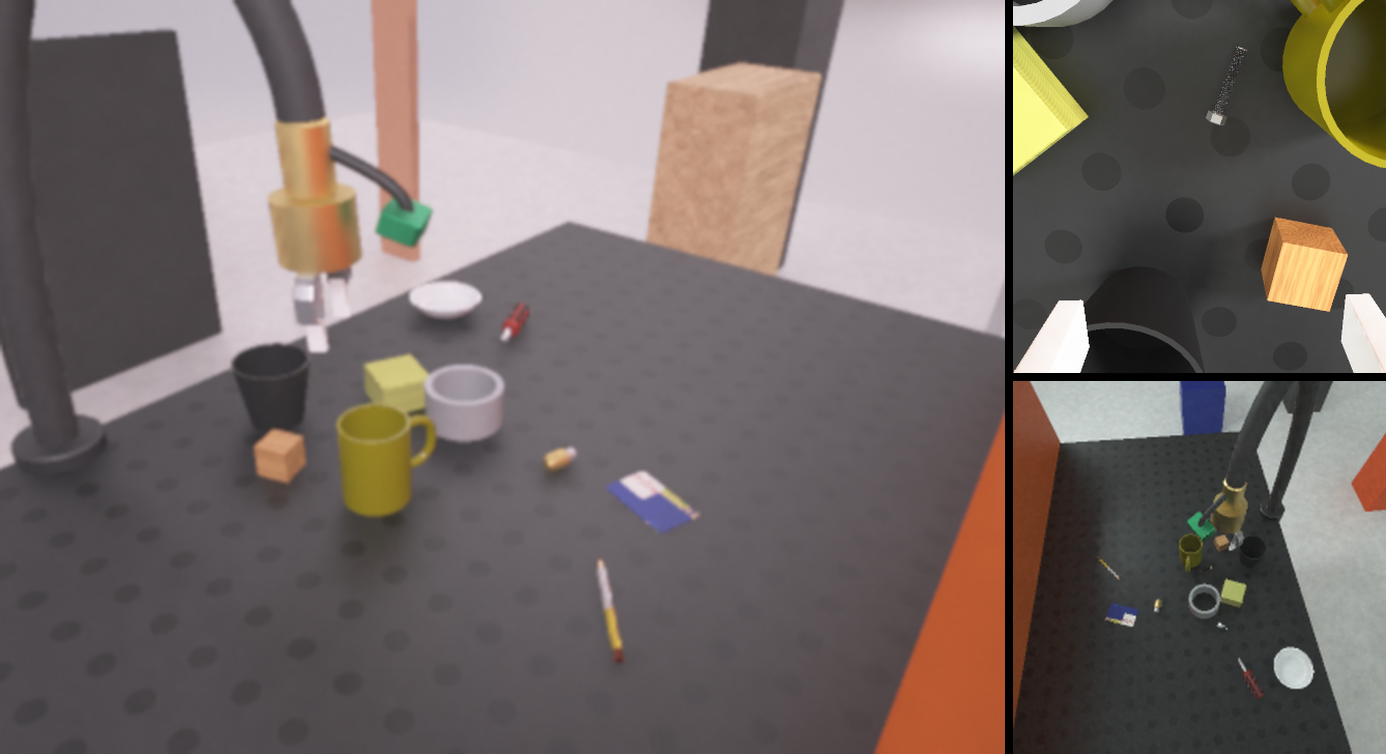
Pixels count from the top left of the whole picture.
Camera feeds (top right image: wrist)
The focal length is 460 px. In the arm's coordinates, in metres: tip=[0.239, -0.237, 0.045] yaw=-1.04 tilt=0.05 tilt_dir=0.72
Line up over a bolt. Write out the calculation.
Bolt: at (1227, 90)
Spot straight below the gripper: (1215, 173)
Error right in the image ≈ 0.007 m
Error up in the image ≈ 0.047 m
Image right, in the arm's axes = (cos(yaw), sin(yaw)) = (cos(-1.04), sin(-1.04)) = (0.506, -0.862)
Image up, in the arm's axes = (-sin(yaw), cos(yaw)) = (0.862, 0.506)
Move = error right · image right + error up · image up = 0.007 · (0.506, -0.862) + 0.047 · (0.862, 0.506) = (0.044, 0.018) m
Goal = tip + move = (0.239, -0.237) + (0.044, 0.018) = (0.283, -0.219) m
Distance to move = √(0.044² + 0.018²) = 0.048 m
Lined up before the move (within 0.02 m)? 0.048 ≥ 0.02, so no
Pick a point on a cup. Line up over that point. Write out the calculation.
Cup: at (1146, 312)
Spot straight below the gripper: (1215, 173)
Error right in the image ≈ -0.033 m
Error up in the image ≈ -0.050 m
Image right, in the arm's axes = (cos(yaw), sin(yaw)) = (cos(-1.04), sin(-1.04)) = (0.506, -0.862)
Image up, in the arm's axes = (-sin(yaw), cos(yaw)) = (0.862, 0.506)
Move = error right · image right + error up · image up = -0.033 · (0.506, -0.862) + (-0.050) · (0.862, 0.506) = (-0.060, 0.003) m
Goal = tip + move = (0.239, -0.237) + (-0.060, 0.003) = (0.179, -0.234) m
Distance to move = √((-0.060)² + 0.003²) = 0.060 m
Lined up before the move (within 0.02 m)? 0.060 ≥ 0.02, so no
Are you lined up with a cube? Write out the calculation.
Cube: at (1302, 264)
Spot straight below the gripper: (1215, 173)
Error right in the image ≈ 0.046 m
Error up in the image ≈ -0.041 m
Image right, in the arm's axes = (cos(yaw), sin(yaw)) = (cos(-1.04), sin(-1.04)) = (0.506, -0.862)
Image up, in the arm's axes = (-sin(yaw), cos(yaw)) = (0.862, 0.506)
Move = error right · image right + error up · image up = 0.046 · (0.506, -0.862) + (-0.041) · (0.862, 0.506) = (-0.012, -0.060) m
Goal = tip + move = (0.239, -0.237) + (-0.012, -0.060) = (0.227, -0.297) m
Distance to move = √((-0.012)² + (-0.060)²) = 0.061 m
Lined up (within 0.02 m)? 0.061 ≥ 0.02, so no
